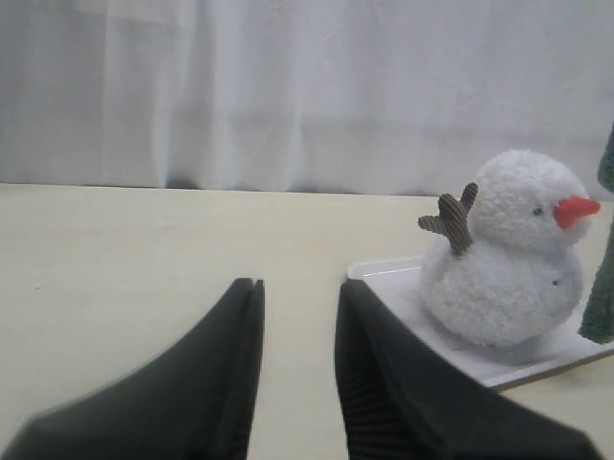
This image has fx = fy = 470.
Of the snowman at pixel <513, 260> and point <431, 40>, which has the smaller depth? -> The snowman at pixel <513, 260>
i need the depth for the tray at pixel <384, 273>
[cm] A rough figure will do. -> Roughly 56 centimeters
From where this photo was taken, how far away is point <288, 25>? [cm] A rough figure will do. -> Roughly 63 centimeters
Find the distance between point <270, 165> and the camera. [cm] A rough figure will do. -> Roughly 72 centimeters
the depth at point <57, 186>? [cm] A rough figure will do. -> Roughly 64 centimeters
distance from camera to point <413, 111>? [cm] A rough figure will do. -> Roughly 75 centimeters
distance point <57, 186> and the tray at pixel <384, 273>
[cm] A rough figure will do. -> Roughly 45 centimeters
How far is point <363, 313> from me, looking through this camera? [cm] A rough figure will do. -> Roughly 10 centimeters
